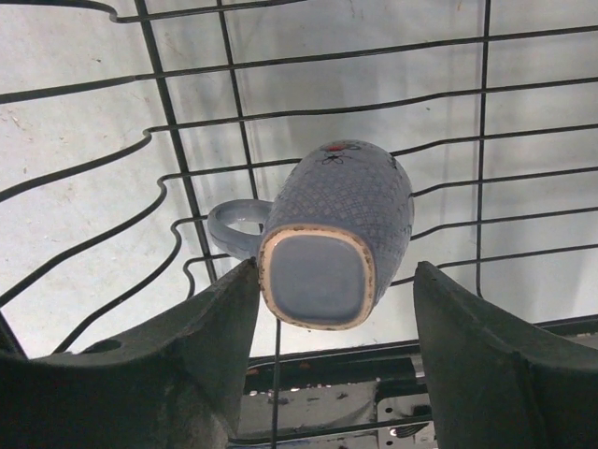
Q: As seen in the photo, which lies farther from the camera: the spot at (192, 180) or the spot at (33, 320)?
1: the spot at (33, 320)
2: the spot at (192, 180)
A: 1
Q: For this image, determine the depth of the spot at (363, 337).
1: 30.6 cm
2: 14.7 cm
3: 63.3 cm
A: 1
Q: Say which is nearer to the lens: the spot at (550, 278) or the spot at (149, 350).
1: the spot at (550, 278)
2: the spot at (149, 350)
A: 2
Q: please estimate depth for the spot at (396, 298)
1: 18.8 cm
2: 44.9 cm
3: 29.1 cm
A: 3
